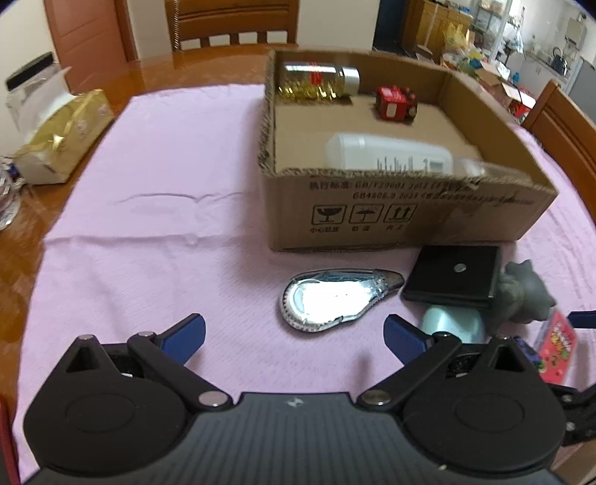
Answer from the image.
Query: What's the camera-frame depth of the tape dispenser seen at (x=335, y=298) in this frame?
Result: 172 millimetres
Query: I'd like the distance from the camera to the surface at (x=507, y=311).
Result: 143 millimetres
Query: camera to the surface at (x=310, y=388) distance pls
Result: 151 millimetres
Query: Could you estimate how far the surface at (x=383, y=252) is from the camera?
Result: 203 millimetres
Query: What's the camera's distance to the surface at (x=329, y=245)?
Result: 195 millimetres
